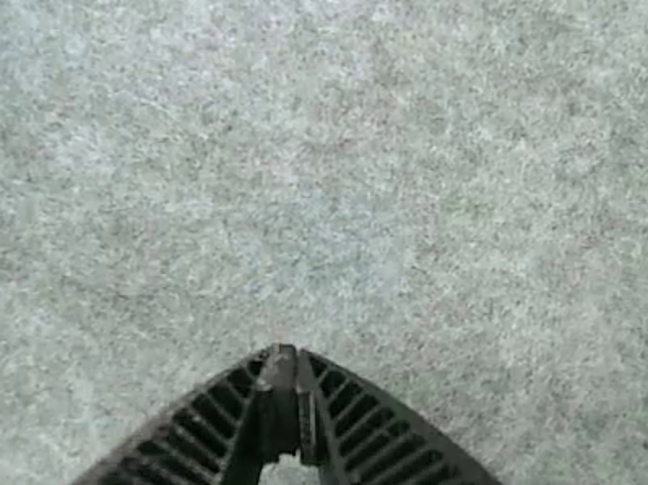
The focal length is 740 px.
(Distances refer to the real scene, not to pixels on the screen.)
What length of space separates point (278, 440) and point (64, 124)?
89mm

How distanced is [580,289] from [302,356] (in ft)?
0.24

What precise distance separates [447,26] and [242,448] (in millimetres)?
119

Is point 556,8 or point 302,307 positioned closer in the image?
point 302,307

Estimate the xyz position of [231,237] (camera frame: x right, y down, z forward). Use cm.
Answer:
(-2.0, -0.1, 16.2)

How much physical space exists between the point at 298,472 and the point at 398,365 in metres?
0.03

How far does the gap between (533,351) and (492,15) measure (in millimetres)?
83

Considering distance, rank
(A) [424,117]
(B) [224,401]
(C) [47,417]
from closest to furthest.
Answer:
(B) [224,401] → (C) [47,417] → (A) [424,117]

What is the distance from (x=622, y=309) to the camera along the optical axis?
168mm

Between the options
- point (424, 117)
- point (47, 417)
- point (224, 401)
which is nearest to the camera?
point (224, 401)

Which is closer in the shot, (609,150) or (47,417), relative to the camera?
(47,417)

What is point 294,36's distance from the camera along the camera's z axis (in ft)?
0.58

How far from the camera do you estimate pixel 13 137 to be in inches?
6.37

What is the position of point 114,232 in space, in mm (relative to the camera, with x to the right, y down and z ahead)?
(-45, -2, 159)

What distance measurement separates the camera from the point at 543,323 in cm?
16.5

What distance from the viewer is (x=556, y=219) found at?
0.562 feet

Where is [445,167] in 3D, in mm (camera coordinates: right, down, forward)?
(28, -17, 172)

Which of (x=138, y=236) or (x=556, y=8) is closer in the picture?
(x=138, y=236)

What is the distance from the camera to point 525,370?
16.1cm

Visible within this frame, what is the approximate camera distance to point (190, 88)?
0.17 meters

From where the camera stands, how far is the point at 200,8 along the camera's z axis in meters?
0.17

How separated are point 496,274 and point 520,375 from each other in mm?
23

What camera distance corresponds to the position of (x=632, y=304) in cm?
16.8
